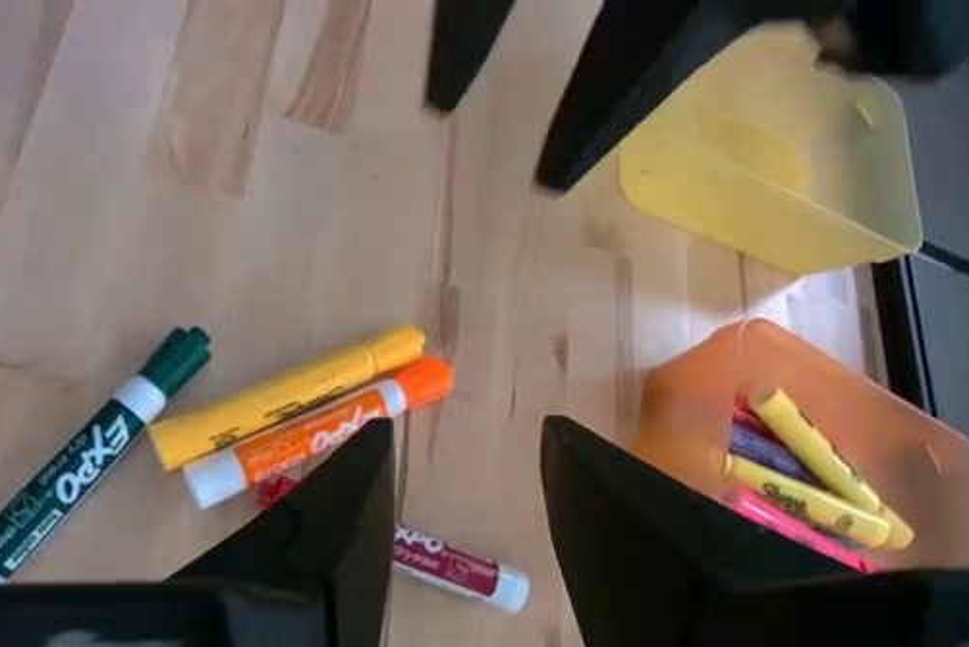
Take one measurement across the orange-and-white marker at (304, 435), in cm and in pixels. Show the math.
Real span ~ 12.0 cm
Edge pixels: (189, 490), (451, 366)
Span in the image = sqrt((451 - 189)**2 + (490 - 366)**2) = 290 px
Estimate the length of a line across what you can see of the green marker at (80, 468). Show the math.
Real span ~ 1.6 cm
Edge pixels: (62, 450), (97, 484)
Span in the image = sqrt((97 - 62)**2 + (484 - 450)**2) = 49 px
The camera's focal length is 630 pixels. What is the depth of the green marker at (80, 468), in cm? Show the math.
Distance from the camera = focal length * real span / span in the image = 630 * 1.6 / 49 = 20.6 cm
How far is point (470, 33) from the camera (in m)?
0.133
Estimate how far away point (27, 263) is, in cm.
23.7
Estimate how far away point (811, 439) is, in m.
0.336
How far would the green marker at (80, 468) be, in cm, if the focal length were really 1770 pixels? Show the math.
Distance from the camera = focal length * real span / span in the image = 1770 * 1.6 / 49 = 57.8 cm
